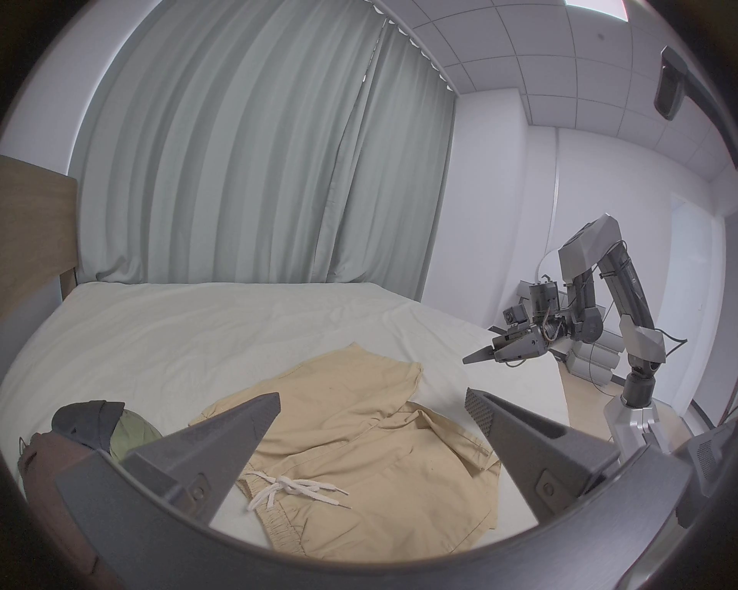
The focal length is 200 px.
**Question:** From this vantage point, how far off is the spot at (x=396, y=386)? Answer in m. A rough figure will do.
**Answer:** Around 0.43 m

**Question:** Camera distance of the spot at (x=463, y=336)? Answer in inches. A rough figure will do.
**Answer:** Around 34 in

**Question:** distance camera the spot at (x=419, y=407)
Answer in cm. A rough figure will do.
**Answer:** Around 36 cm

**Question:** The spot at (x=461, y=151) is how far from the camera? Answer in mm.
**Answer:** Around 1830 mm

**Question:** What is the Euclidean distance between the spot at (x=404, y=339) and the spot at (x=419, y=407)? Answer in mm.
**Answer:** Around 373 mm

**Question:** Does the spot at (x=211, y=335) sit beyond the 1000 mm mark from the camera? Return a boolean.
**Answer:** False

